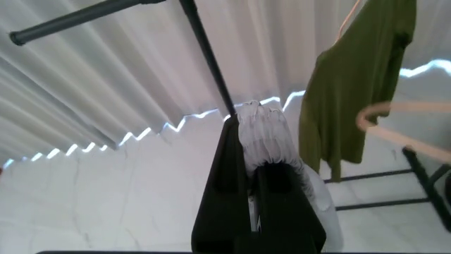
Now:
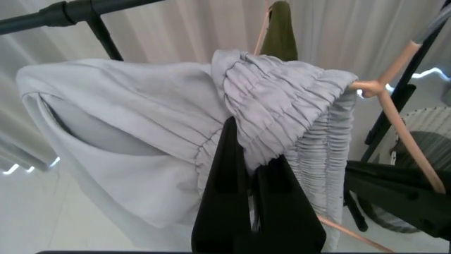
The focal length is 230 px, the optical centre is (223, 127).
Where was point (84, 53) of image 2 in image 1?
[150, 38]
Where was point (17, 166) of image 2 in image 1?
[93, 144]
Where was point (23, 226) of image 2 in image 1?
[101, 196]
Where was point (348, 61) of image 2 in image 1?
[439, 32]
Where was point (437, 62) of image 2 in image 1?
out of view
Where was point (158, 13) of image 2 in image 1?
out of view
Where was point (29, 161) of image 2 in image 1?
[102, 140]
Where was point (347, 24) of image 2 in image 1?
out of view
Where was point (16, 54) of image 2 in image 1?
[94, 43]
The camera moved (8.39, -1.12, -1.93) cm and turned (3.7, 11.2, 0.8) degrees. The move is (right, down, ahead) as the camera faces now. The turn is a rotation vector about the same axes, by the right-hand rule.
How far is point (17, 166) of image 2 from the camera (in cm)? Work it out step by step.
Match in image 1: (93, 144)
Lens distortion: small
Without the rotation = (93, 144) rotated by (-3.7, -11.2, -0.8) degrees = (24, 165)
Parallax in x = 24 - 17 = 7 px, too small to triangulate
Estimated depth ≈ 160.4 cm
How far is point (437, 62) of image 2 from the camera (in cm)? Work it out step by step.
Match in image 1: out of view, so can't triangulate
Estimated depth ≈ 155.0 cm
